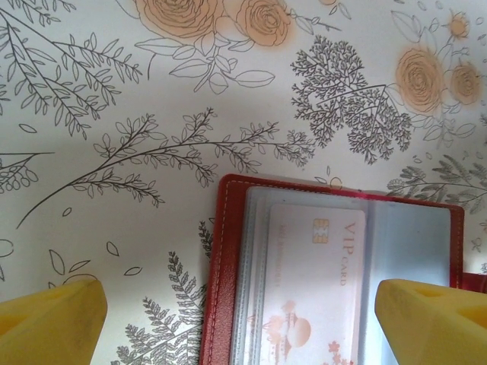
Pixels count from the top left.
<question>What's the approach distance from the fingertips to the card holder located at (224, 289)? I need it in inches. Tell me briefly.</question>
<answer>Around 1.0 inches to go.</answer>
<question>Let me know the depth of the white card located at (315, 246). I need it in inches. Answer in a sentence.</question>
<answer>I'd say 5.5 inches.</answer>
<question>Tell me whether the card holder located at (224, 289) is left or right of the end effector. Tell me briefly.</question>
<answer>My answer: left.</answer>
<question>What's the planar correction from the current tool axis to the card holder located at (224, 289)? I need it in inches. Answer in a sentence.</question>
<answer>The gripper should go 0.4 inches to the left and 1.0 inches down.</answer>
